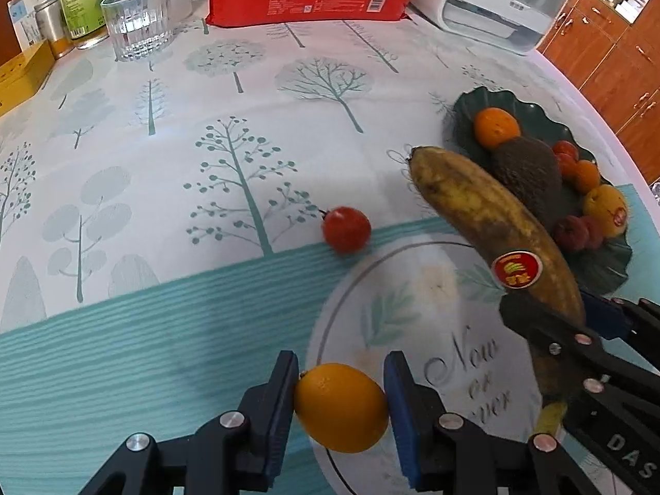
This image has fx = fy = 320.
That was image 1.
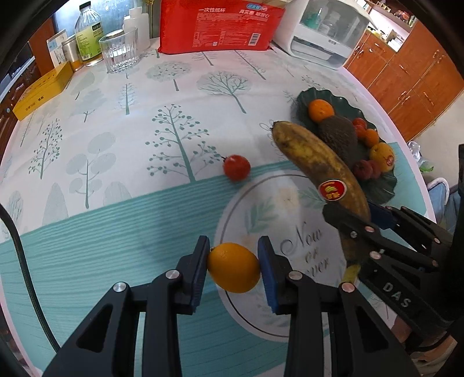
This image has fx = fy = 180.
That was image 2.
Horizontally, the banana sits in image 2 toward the right.
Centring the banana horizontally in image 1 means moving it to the left.
